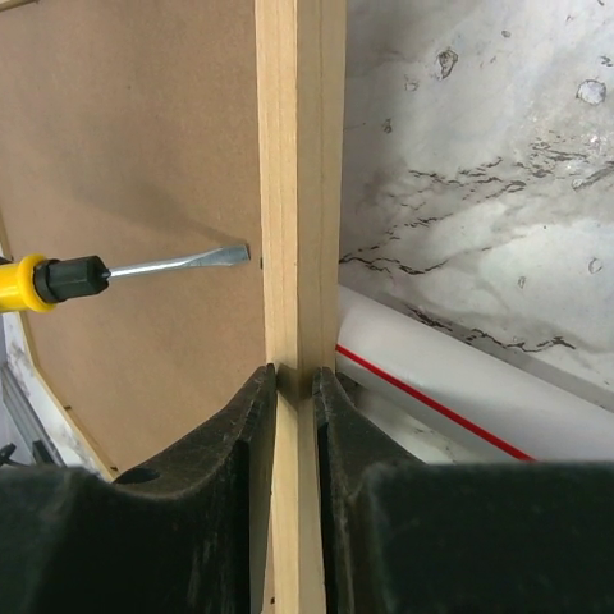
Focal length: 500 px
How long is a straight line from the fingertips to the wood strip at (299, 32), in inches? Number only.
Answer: 3.5
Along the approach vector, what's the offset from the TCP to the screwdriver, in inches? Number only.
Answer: 1.0
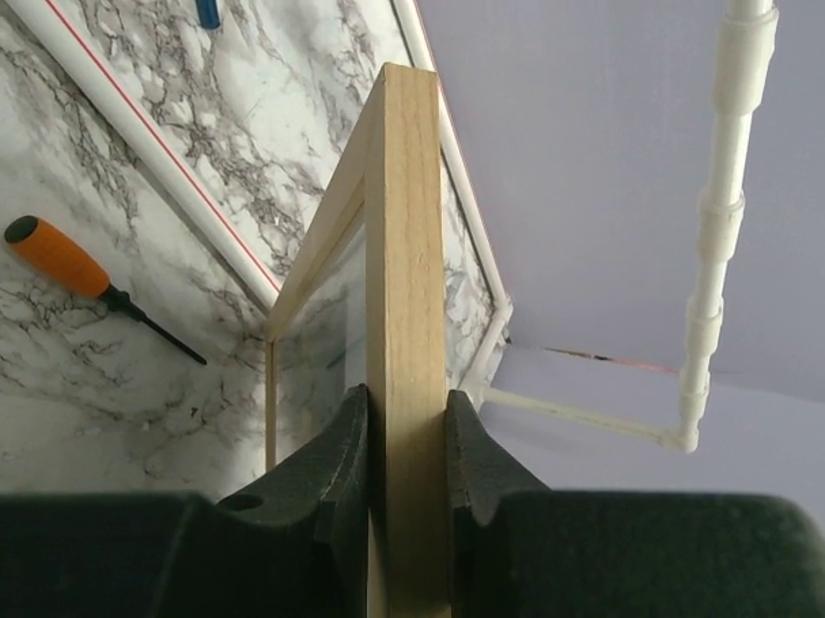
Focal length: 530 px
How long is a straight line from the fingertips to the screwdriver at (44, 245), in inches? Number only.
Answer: 12.1
